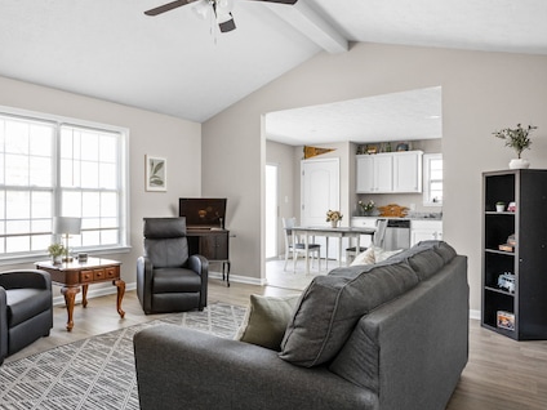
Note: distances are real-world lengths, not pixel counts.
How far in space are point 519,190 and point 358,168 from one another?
5292 millimetres

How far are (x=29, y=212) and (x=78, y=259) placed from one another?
34.6 inches

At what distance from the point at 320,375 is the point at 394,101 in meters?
4.80

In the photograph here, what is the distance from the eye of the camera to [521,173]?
165 inches

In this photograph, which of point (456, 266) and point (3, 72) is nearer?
point (456, 266)

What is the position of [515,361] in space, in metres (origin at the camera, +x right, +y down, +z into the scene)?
(1.79, 1.17, 3.65)

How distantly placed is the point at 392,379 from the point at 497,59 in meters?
4.08

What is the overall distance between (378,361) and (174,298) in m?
3.38

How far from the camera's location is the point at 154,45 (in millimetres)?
4640

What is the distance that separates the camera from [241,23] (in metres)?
4.70

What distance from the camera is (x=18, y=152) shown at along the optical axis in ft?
15.1

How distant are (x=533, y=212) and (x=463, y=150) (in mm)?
999

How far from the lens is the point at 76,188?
5189mm

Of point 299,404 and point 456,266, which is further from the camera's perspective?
point 456,266

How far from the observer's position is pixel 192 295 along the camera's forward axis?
4751 millimetres

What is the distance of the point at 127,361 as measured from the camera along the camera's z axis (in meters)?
3.28

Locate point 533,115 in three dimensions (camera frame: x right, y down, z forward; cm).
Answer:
(243, -85, 462)

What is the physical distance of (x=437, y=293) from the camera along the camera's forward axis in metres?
2.36

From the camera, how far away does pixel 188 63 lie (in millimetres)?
5200

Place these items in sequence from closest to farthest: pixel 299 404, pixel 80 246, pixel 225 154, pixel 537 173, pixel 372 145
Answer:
pixel 299 404
pixel 537 173
pixel 80 246
pixel 225 154
pixel 372 145

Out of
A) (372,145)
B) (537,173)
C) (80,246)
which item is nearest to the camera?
(537,173)

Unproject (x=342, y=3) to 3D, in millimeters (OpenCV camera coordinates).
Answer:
(616, -1849, 4254)
